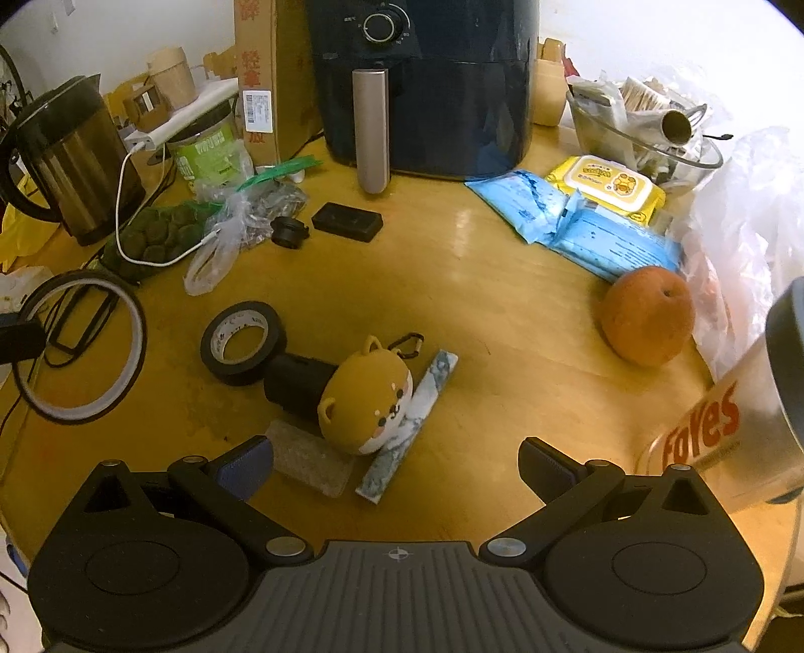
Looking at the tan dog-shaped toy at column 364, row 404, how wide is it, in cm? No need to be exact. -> Around 5 centimeters, I'd say.
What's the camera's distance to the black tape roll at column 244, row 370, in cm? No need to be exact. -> 27 centimeters or so.
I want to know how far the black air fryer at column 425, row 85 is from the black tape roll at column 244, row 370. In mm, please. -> They're about 314 millimeters apart.
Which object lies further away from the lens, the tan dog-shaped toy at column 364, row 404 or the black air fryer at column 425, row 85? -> The farther one is the black air fryer.
